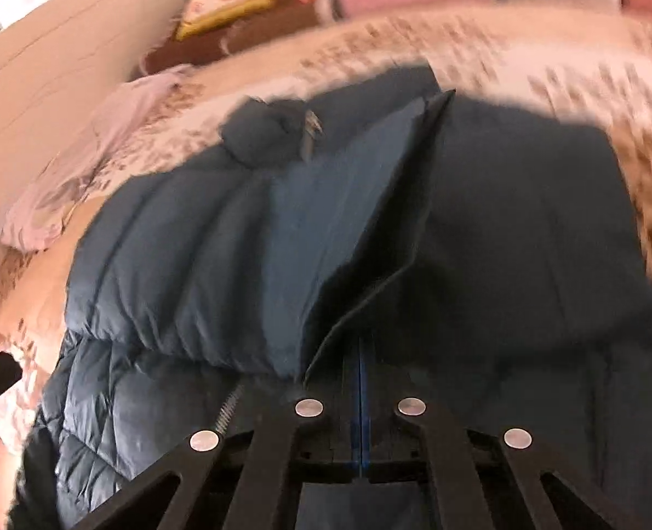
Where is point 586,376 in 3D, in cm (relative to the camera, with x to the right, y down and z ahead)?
(13.2, 5.9, 13.0)

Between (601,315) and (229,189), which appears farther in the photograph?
(229,189)

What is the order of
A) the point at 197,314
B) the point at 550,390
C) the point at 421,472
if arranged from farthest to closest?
1. the point at 197,314
2. the point at 550,390
3. the point at 421,472

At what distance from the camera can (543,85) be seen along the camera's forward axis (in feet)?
0.982

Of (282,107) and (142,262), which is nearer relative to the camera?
(142,262)

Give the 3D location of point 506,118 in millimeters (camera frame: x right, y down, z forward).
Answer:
(156, -129, 248)

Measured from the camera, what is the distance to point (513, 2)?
1.665ft

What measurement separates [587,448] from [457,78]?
41.1 centimetres

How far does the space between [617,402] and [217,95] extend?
0.752 metres

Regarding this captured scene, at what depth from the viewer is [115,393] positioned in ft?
0.718

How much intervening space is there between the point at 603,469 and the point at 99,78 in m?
1.467

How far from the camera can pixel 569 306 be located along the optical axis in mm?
143

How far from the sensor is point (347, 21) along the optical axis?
66.2 centimetres

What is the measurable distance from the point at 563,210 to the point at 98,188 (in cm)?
76.7

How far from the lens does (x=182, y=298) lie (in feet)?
0.731

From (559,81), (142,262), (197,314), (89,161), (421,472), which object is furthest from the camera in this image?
(89,161)

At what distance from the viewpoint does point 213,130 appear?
498 mm

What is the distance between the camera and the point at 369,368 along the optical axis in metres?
0.100

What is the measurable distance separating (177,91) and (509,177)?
92.0 cm

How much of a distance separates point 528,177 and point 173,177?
0.303 m

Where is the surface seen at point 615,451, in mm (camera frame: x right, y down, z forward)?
(139, 94, 101)

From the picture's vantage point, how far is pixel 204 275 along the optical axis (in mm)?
221

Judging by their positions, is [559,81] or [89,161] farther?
[89,161]
